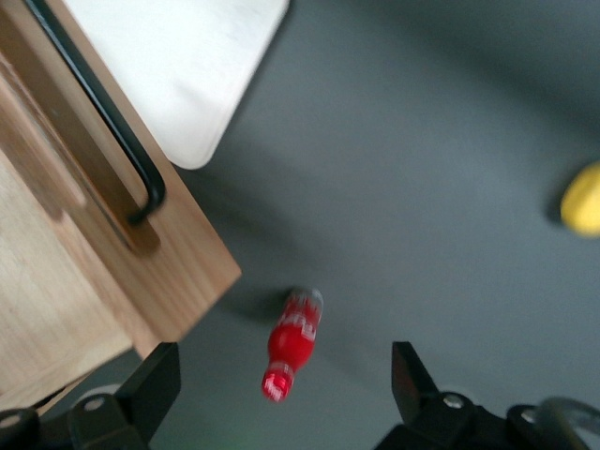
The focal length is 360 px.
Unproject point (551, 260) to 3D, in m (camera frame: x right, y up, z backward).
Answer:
(0.320, -0.045, -0.463)

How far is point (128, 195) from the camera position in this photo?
23.5 cm

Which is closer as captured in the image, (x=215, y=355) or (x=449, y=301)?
(x=449, y=301)

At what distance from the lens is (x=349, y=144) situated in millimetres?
463

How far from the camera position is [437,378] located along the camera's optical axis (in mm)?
521

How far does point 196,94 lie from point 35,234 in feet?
0.847

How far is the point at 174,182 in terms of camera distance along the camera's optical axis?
0.978ft

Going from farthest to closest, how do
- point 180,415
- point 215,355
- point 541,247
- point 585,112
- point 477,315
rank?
1. point 180,415
2. point 215,355
3. point 477,315
4. point 541,247
5. point 585,112

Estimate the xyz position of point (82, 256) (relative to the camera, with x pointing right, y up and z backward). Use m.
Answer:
(-0.123, -0.017, -0.200)

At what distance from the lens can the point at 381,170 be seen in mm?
465

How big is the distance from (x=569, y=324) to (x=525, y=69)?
13.19 inches

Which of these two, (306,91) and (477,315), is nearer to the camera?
(306,91)

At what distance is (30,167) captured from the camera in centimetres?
19.5

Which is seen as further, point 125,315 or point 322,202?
point 322,202

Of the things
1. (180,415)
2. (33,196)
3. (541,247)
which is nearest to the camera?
(33,196)

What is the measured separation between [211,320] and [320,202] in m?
0.247

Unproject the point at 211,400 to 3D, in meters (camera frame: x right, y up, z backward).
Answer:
(-0.152, -0.286, -0.585)

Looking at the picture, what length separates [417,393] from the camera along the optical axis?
10.4 centimetres

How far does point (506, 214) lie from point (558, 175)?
2.89 inches

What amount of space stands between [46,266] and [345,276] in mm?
344

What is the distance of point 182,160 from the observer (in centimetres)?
49.4

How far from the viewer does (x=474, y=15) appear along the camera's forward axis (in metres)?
0.411

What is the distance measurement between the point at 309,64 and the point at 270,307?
33.7cm
